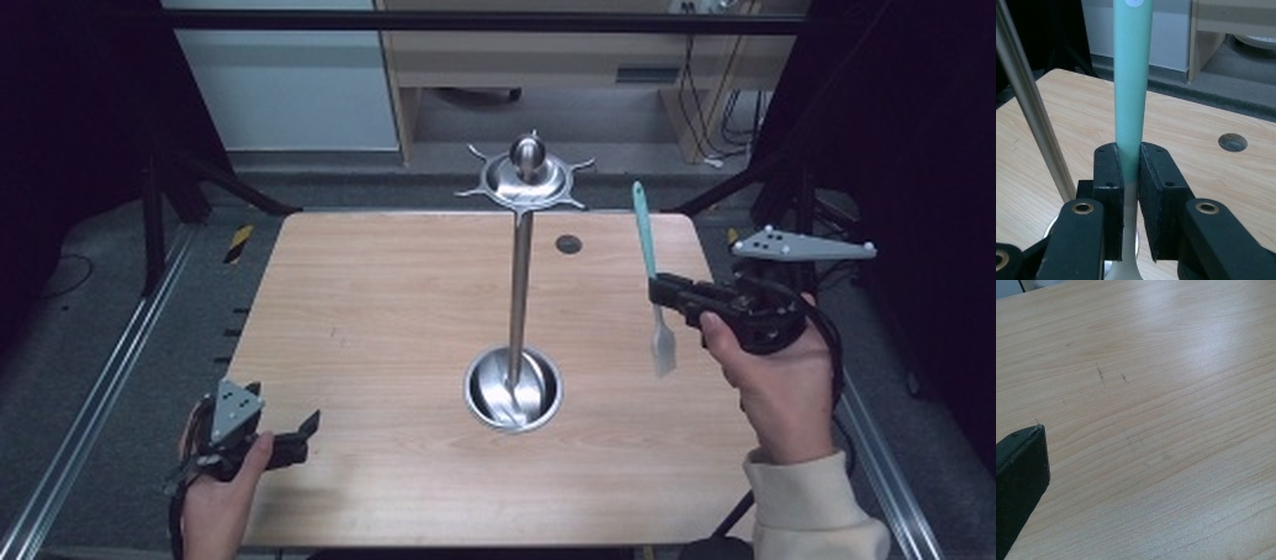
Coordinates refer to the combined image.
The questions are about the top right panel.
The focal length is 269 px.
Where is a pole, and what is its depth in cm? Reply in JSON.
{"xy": [1023, 93], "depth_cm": 20.5}
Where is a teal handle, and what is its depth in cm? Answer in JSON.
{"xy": [1131, 93], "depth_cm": 8.5}
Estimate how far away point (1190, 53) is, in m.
1.548
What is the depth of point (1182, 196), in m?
0.076
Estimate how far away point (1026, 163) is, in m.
0.543
